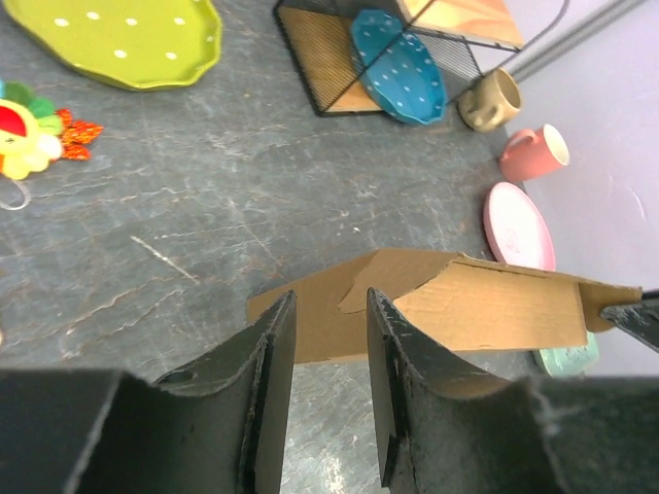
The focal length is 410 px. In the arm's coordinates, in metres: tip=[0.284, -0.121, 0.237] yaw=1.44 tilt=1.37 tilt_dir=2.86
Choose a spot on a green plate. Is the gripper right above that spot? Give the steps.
Green plate: pixel (142, 45)
Spot straight below the gripper: (164, 373)
Offset right in the image ~ -0.077 m
Offset up in the image ~ 0.296 m
Image right, in the arm's axes = (cos(yaw), sin(yaw)) = (cos(1.44), sin(1.44)) = (0.130, 0.991)
Image up, in the arm's axes = (-sin(yaw), cos(yaw)) = (-0.991, 0.130)
Move = offset right * image right + offset up * image up = -0.077 * (0.130, 0.991) + 0.296 * (-0.991, 0.130) = (-0.303, -0.038) m
Target = tip + move = (0.284, -0.121) + (-0.303, -0.038) = (-0.019, -0.159) m
Length of the move = sqrt((-0.303)**2 + (-0.038)**2) = 0.305 m
Lined up (within 0.02 m)? 0.305 >= 0.02, so no
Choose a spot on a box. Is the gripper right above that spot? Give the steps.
Box: pixel (472, 304)
Spot straight below the gripper: (164, 373)
Offset right in the image ~ 0.152 m
Offset up in the image ~ 0.037 m
Image right, in the arm's axes = (cos(yaw), sin(yaw)) = (cos(1.44), sin(1.44)) = (0.130, 0.991)
Image up, in the arm's axes = (-sin(yaw), cos(yaw)) = (-0.991, 0.130)
Move = offset right * image right + offset up * image up = 0.152 * (0.130, 0.991) + 0.037 * (-0.991, 0.130) = (-0.017, 0.155) m
Target = tip + move = (0.284, -0.121) + (-0.017, 0.155) = (0.267, 0.034) m
Length of the move = sqrt((-0.017)**2 + 0.155**2) = 0.156 m
Lined up (within 0.02 m)? 0.156 >= 0.02, so no
